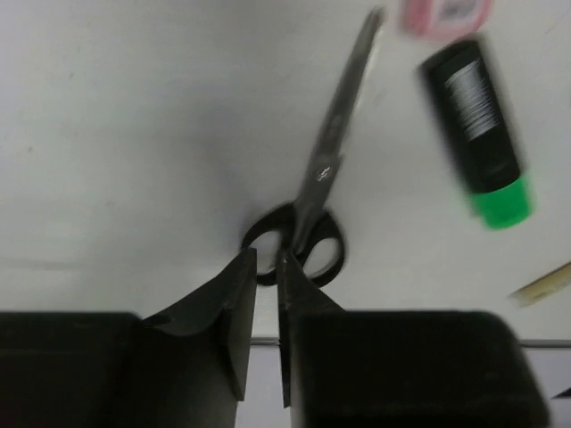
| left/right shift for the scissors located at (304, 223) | Right: 1.9 centimeters |
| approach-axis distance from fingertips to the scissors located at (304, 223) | 3.8 centimeters |
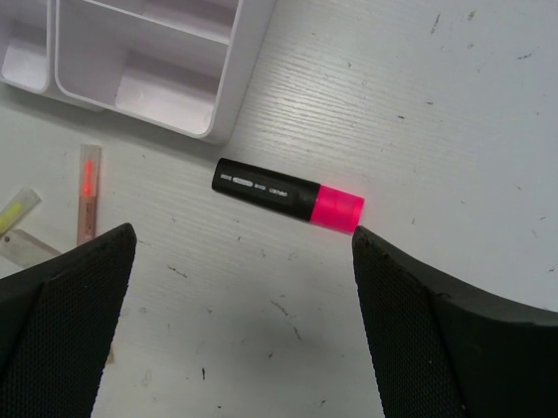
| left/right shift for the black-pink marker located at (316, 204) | Right: 4.5 centimeters |
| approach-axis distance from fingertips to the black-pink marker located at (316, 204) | 7.8 centimeters |
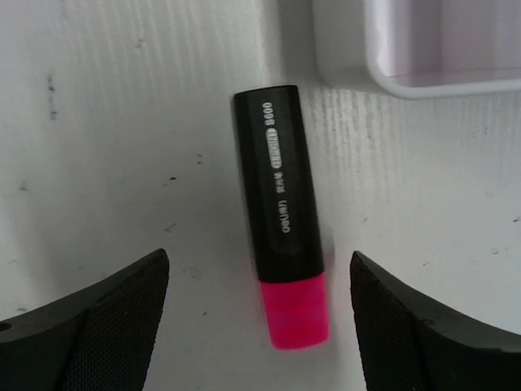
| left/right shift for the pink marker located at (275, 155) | Right: 0.7 centimeters |
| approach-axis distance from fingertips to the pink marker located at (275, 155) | 2.7 centimeters |
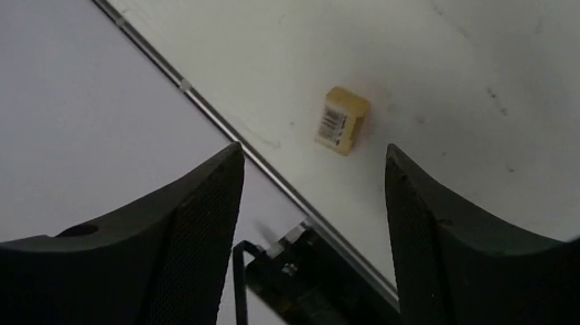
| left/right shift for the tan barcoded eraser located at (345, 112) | Right: 1.3 centimeters |
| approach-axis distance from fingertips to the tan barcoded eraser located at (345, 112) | 5.9 centimeters |
